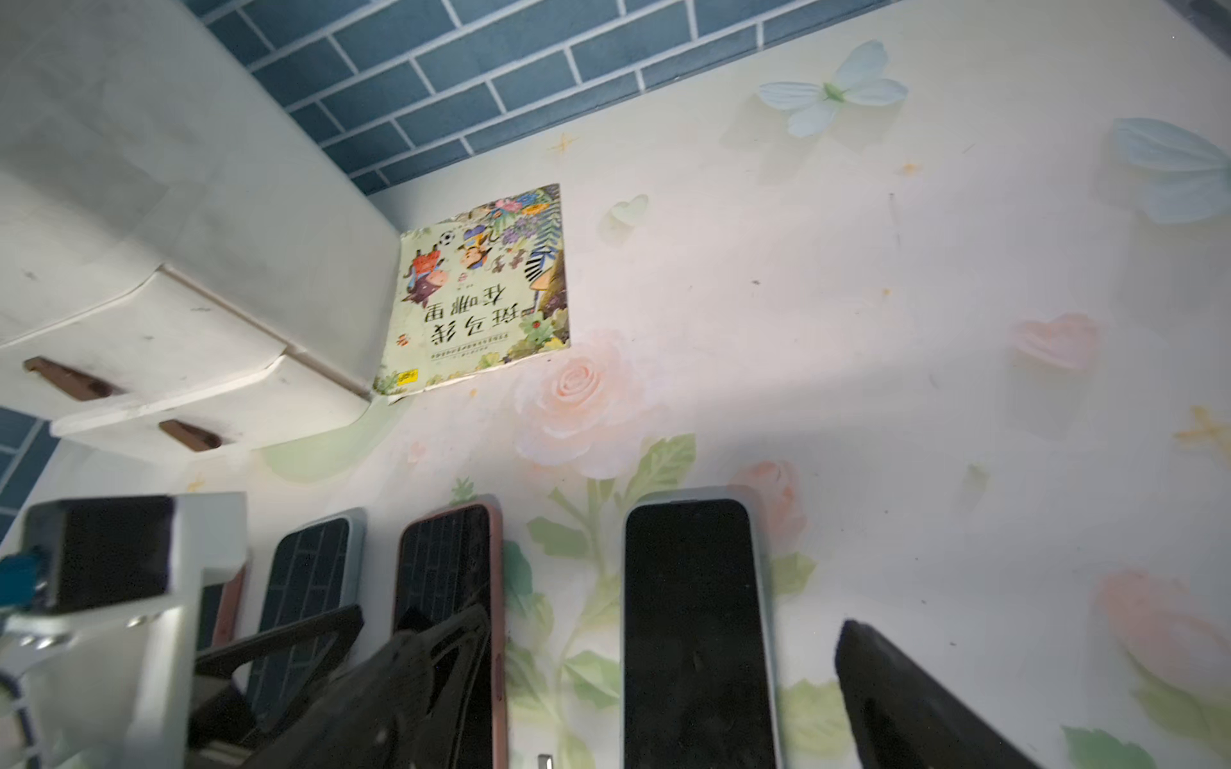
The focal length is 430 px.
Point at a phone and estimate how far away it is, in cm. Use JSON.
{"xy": [699, 682], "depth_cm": 21.1}
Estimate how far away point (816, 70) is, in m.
0.388
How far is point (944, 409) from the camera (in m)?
0.238
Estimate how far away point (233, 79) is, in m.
0.301
